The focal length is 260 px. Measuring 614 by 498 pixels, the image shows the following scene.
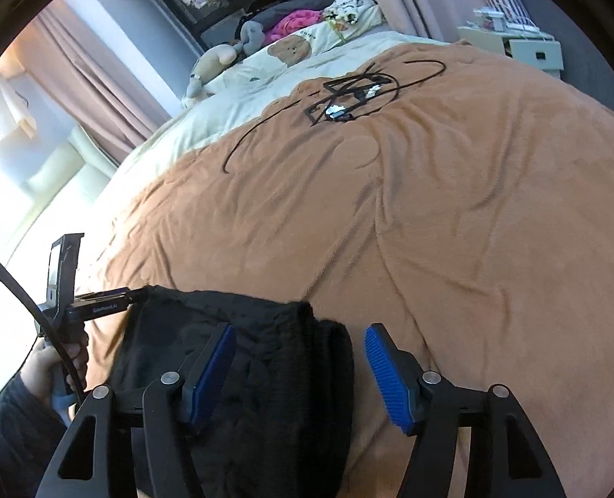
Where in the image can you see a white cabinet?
[524,52]

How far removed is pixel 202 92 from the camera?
1.005 meters

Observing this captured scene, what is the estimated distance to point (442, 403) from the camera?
0.062 meters

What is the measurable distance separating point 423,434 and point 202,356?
0.259ft

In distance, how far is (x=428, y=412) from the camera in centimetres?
6.0

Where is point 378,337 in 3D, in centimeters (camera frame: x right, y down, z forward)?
(3.0, 3.6, 10.2)

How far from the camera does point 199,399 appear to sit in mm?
68

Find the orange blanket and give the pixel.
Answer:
(449,231)

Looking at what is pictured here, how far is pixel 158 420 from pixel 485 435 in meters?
0.095

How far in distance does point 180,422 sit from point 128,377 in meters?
0.249

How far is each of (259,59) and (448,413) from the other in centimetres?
131.8

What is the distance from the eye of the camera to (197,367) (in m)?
0.080

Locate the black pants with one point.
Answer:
(245, 380)

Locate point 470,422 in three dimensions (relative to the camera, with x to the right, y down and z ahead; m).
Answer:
(0.053, 0.054, 0.058)

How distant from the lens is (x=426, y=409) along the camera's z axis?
0.203 feet

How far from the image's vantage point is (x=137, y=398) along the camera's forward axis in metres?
0.062

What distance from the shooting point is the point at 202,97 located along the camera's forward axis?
101.7 cm
